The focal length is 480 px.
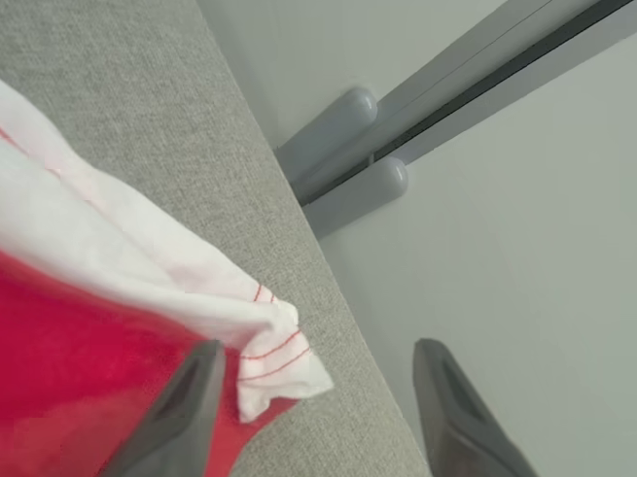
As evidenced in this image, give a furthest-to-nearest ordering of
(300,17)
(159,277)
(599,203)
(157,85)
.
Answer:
(300,17) > (599,203) > (157,85) > (159,277)

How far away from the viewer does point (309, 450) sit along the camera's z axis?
0.155 meters

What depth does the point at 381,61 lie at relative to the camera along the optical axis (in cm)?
45.0

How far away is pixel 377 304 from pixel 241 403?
392 millimetres

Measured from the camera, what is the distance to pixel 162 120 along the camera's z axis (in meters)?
0.166

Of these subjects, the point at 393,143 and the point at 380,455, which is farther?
the point at 393,143

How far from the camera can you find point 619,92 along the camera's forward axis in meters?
0.342

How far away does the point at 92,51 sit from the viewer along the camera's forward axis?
155mm

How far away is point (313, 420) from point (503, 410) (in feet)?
1.160

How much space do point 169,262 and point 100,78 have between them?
2.40 inches

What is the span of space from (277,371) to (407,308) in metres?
0.366

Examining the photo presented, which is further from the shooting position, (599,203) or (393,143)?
(393,143)

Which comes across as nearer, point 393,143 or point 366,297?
point 393,143

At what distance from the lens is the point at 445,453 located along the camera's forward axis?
0.078 meters

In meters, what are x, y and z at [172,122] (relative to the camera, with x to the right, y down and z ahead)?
(-0.049, -0.039, 0.169)

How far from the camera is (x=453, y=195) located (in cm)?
43.8

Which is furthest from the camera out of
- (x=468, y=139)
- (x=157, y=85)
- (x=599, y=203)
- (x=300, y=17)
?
(x=300, y=17)

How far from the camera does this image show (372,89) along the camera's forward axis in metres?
0.463

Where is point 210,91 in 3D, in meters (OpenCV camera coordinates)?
(-0.041, -0.055, 0.192)

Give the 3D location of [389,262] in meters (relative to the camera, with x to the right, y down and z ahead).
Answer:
(0.073, 0.026, 0.499)

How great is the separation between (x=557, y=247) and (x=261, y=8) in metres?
0.370

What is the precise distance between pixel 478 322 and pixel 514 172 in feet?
0.456

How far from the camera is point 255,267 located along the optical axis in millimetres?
174
